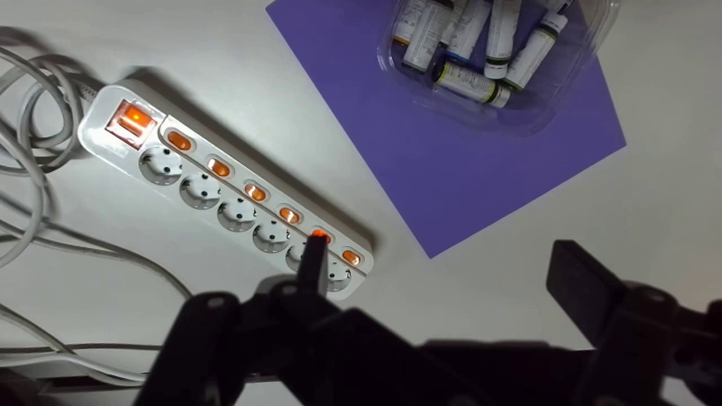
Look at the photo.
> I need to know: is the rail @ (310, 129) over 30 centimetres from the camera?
Rail not visible
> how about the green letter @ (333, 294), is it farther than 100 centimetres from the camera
Not in this picture
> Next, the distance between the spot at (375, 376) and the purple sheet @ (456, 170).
40.3 centimetres
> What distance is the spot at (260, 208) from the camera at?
41.9 centimetres
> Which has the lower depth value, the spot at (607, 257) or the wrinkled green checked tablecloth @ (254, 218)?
Not in frame
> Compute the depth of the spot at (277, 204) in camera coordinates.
42.3 centimetres
